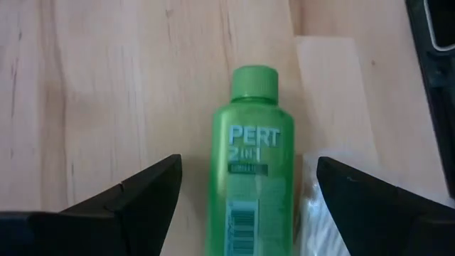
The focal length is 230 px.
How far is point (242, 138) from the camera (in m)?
0.094
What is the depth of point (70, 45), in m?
0.105
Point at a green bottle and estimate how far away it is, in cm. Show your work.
Location: (252, 161)
Edges: (211, 160), (293, 161)
Apparent size = √((293 - 211)² + (161 - 160)²) = 82 px
True size ≈ 3.5 cm
Depth = focal length · true size / apparent size = 230 · 3.5 / 82 = 9.8 cm
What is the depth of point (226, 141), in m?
0.094
